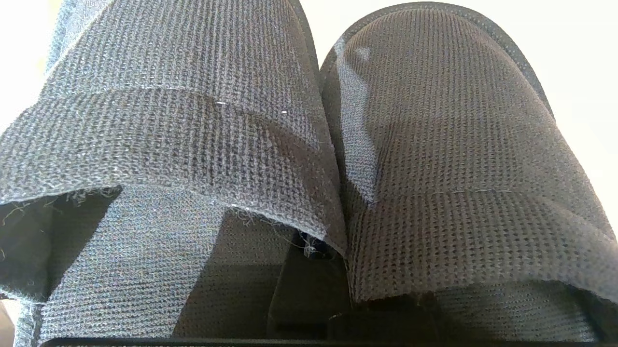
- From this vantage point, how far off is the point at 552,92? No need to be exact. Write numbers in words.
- Three hundred eighty-nine millimetres.
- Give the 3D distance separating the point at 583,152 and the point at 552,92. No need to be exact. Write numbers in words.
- One hundred one millimetres.
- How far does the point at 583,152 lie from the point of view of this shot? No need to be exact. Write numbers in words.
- Four hundred fifteen millimetres.
